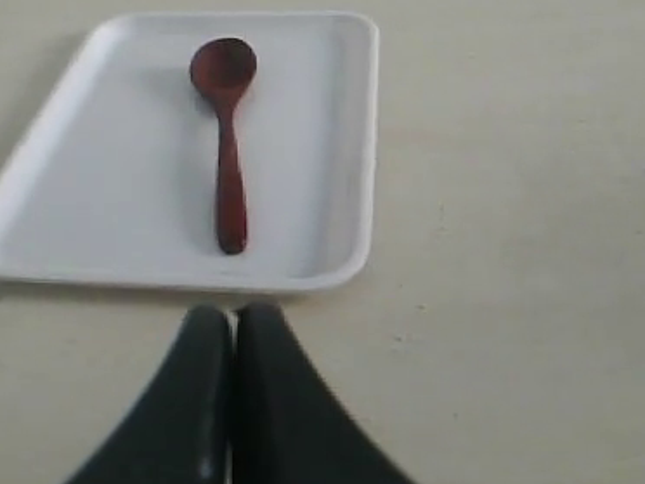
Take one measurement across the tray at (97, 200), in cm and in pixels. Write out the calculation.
Real span ≈ 19.8 cm
Edges: (19, 143), (374, 155)
Apparent span = √((374 − 19)² + (155 − 143)²) = 355 px
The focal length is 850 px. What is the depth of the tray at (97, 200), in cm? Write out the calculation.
Depth = focal length × real span / apparent span = 850 × 19.8 / 355 = 47.4 cm
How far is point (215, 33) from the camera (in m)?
0.59
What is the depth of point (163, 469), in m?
0.08
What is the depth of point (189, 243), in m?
0.41
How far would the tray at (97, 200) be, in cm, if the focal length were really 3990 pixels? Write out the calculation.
Depth = focal length × real span / apparent span = 3990 × 19.8 / 355 = 222.5 cm
